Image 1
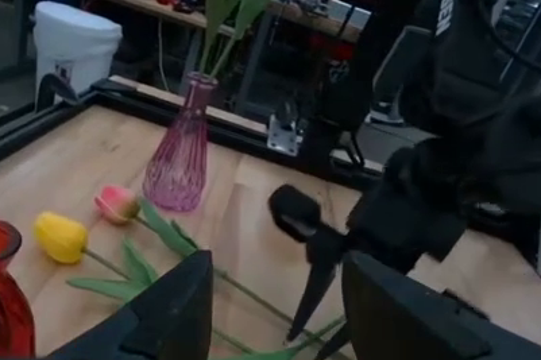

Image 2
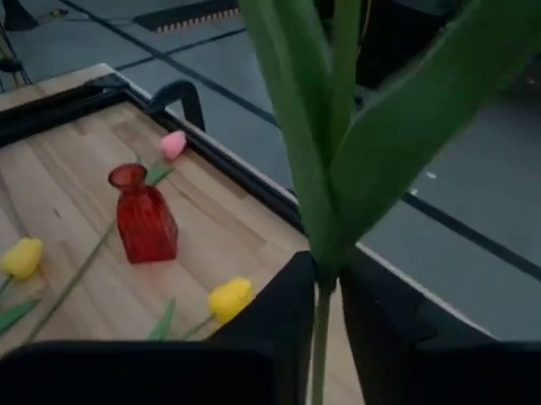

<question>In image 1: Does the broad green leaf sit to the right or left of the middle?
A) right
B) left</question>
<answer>B</answer>
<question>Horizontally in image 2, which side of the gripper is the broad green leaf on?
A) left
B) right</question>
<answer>B</answer>
